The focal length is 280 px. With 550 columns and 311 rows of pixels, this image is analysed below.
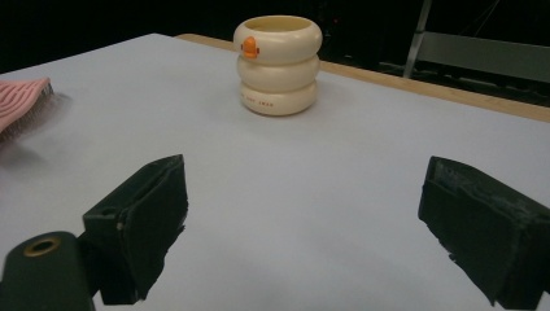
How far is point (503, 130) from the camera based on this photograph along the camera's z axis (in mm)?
317

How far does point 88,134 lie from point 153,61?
23.9 cm

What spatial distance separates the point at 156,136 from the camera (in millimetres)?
319

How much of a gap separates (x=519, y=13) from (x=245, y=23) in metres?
1.818

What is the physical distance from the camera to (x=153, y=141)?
1.022ft

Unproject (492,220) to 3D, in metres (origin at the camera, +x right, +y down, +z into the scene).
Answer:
(0.051, 0.015, 0.065)

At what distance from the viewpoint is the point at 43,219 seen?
226 millimetres

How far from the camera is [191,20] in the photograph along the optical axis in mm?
1475

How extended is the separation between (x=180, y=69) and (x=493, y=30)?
1822 millimetres

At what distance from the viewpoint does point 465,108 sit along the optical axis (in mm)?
359

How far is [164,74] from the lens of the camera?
46.3 centimetres

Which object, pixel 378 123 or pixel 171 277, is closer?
pixel 171 277

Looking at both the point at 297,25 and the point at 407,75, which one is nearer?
the point at 297,25

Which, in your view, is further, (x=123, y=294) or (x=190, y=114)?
(x=190, y=114)

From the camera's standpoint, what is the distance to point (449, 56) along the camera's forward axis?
1499 mm

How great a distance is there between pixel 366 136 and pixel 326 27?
74.35 inches

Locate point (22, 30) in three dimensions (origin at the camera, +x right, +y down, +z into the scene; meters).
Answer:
(-0.814, -0.403, 0.908)
